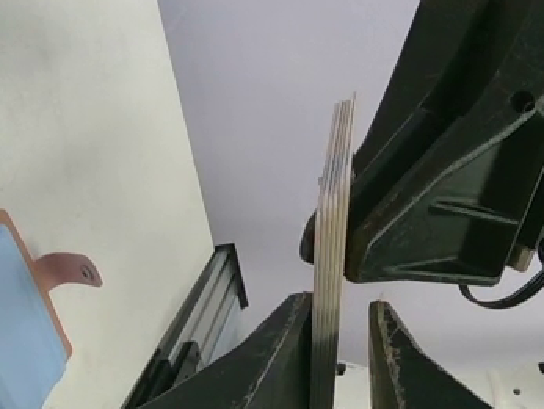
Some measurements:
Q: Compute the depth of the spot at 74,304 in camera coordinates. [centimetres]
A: approx. 42.5 cm
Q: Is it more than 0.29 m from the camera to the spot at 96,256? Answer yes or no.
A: yes
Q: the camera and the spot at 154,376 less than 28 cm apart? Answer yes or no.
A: no
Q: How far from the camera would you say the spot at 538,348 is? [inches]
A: approx. 34.6 in
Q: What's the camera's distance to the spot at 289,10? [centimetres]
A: approx. 70.4 cm
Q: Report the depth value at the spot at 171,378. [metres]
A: approx. 0.555 m
